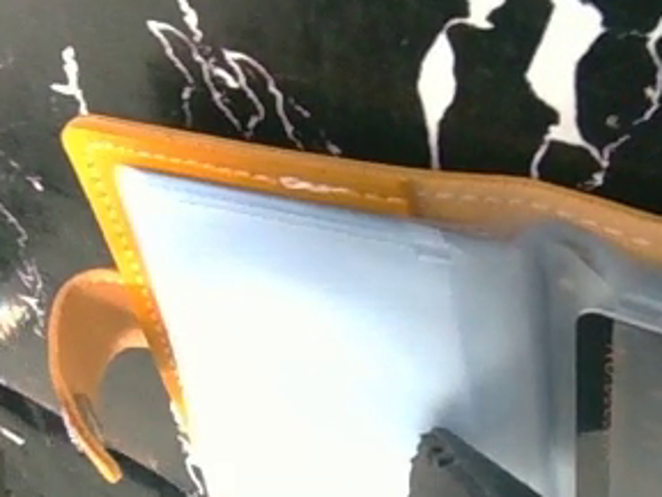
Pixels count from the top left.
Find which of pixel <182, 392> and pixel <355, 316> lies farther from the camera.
That's pixel <182, 392>.
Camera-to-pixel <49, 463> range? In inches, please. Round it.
The camera is 13 inches from pixel <49, 463>.
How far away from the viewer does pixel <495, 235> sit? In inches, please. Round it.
About 5 inches from the camera.
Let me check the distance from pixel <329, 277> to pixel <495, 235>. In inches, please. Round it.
They're about 1 inch apart.
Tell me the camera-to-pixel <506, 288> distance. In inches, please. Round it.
It's roughly 5 inches from the lens.
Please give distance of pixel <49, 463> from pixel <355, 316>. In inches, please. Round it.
About 9 inches, straight-line.
